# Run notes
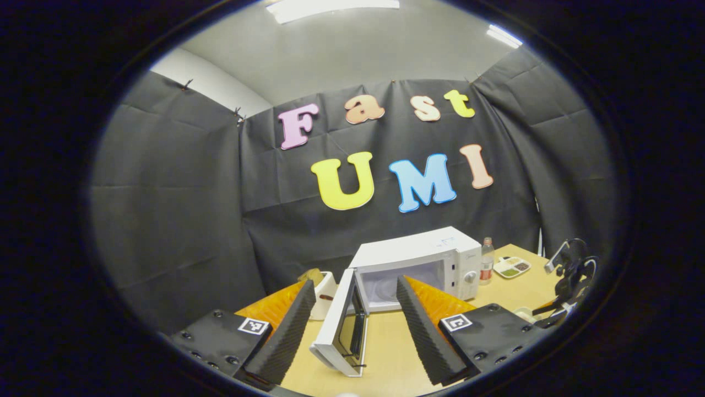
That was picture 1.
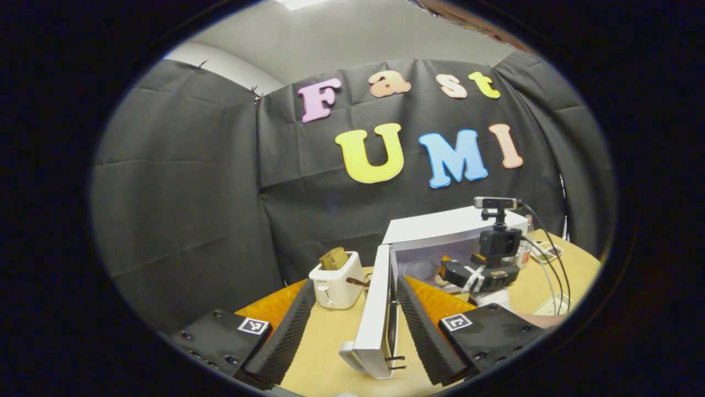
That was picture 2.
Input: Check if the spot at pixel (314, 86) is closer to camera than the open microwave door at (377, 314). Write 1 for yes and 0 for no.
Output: 0
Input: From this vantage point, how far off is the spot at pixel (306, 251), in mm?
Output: around 905 millimetres
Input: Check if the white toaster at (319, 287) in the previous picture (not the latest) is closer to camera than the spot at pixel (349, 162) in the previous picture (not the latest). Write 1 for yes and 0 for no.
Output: 1
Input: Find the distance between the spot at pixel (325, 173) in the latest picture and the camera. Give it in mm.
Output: around 899 millimetres
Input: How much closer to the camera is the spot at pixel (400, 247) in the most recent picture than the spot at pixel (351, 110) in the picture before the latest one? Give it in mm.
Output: 633 millimetres
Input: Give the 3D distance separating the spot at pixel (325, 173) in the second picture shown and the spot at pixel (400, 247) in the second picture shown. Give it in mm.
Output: around 605 millimetres
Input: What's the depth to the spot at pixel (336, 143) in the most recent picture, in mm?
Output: around 915 millimetres
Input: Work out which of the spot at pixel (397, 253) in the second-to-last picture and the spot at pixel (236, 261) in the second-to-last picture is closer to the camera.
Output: the spot at pixel (397, 253) in the second-to-last picture
